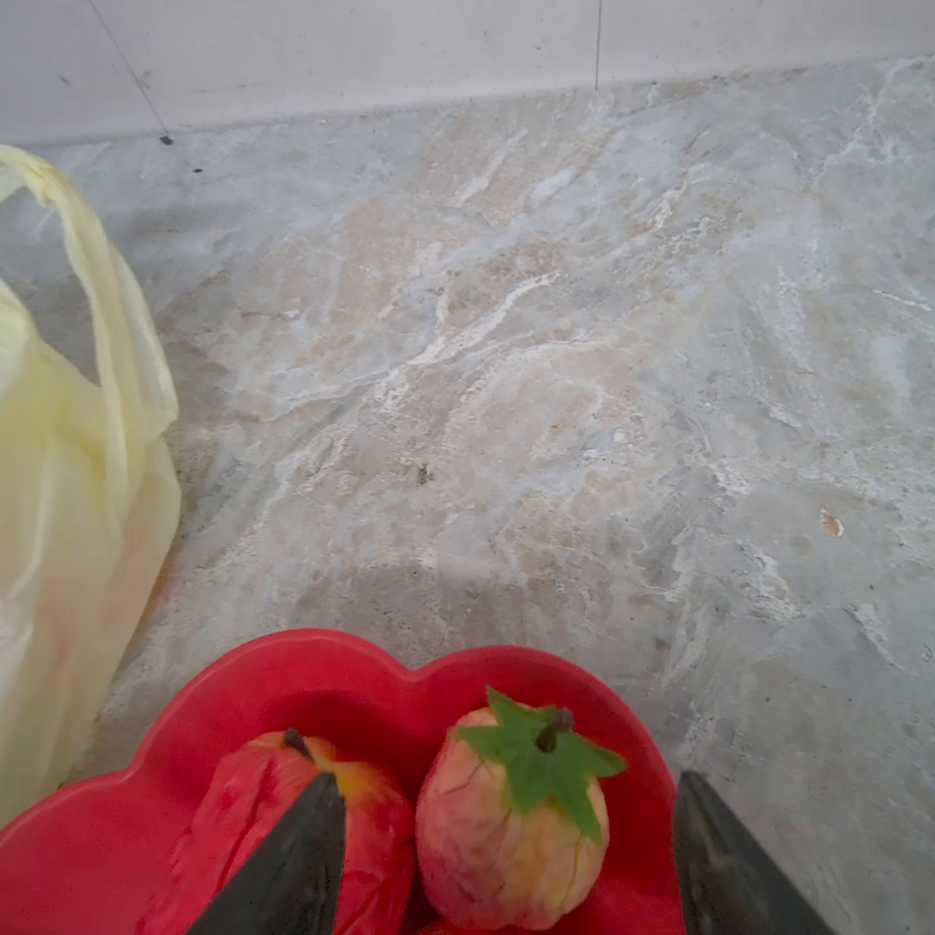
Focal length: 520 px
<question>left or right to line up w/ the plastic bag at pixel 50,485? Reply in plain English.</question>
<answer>To line up with the plastic bag at pixel 50,485, the gripper must shift left.</answer>
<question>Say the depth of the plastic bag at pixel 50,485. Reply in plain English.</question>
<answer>The distance between the lens and the plastic bag at pixel 50,485 is 183 mm.</answer>
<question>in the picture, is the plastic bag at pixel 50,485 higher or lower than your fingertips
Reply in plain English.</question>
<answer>The plastic bag at pixel 50,485 is higher in the picture.</answer>
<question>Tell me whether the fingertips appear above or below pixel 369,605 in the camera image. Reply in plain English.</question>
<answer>In the camera image, the fingertips are below pixel 369,605.</answer>
